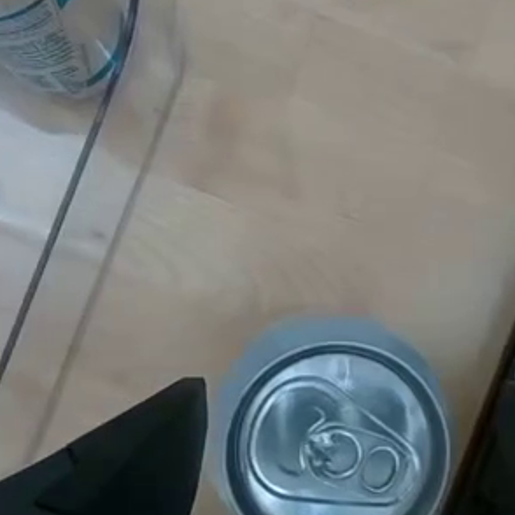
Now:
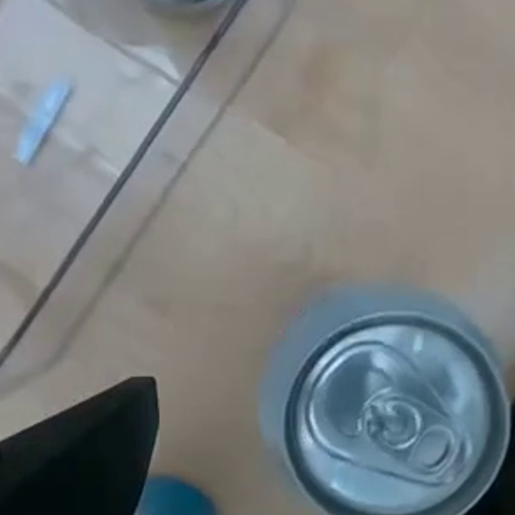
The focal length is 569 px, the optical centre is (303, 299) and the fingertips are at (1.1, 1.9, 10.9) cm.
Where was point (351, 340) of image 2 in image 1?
[276, 381]
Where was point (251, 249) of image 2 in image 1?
[198, 305]
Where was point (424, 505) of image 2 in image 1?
out of view
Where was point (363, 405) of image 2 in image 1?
[301, 442]
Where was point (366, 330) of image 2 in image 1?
[289, 367]
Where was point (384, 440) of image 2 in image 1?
[329, 471]
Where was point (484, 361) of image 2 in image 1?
[409, 373]
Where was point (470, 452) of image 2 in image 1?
[418, 466]
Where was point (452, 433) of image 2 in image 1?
[395, 451]
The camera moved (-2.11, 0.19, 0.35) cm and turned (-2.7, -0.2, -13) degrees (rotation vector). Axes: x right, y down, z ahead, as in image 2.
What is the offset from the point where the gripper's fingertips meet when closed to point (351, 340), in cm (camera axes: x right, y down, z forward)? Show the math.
Match in image 1: (276, 381)
Lens distortion: small
Corrected for the turn = (276, 381) rotated by (2.7, 0.2, 13) degrees = (263, 346)
Shift in x = 263 - 351 = -88 px
Pixels from centre = 263 - 303 = -40 px
Depth = (focal length * move right - pixels from centre * move ahead) / shift = (569 * (-2.11) - (-40) * 0.35) / (-88) = (-1200.59 - (-14)) / (-88) = -1186.59 / (-88) = 13.5 cm
Right of the camera = (x - centre x) * depth / focal length = (351 - 303) * 13.5 / 569 = 1.1 cm
Down from the camera = (y - centre y) * depth / focal length = (340 - 299) * 13.5 / 569 = 1.0 cm
From the fingertips = (right, down, depth) - fingertips = (1.1, 1.0, 13.5) - (1.1, 1.9, 10.9) = (0.0, -0.9, 2.6) cm
Between the fingers? no
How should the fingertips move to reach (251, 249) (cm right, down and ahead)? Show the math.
Match in image 1: (198, 305)
Lens distortion: small
Corrected for the turn = (198, 305) rotated by (2.7, 0.2, 13) degrees = (204, 255)
Shift in x = 204 - 251 = -47 px
Pixels from centre = 204 - 303 = -99 px
Depth = (focal length * move right - pixels from centre * move ahead) / shift = (569 * (-2.11) - (-99) * 0.35) / (-47) = (-1200.59 - (-34.65)) / (-47) = -1165.94 / (-47) = 24.8 cm
Right of the camera = (x - centre x) * depth / focal length = (251 - 303) * 24.8 / 569 = -2.3 cm
Down from the camera = (y - centre y) * depth / focal length = (249 - 299) * 24.8 / 569 = -2.2 cm
From the fingertips = (right, down, depth) - fingertips = (-2.3, -2.2, 24.8) - (1.1, 1.9, 10.9) = (-3.4, -4.1, 13.9) cm
Between the fingers? no
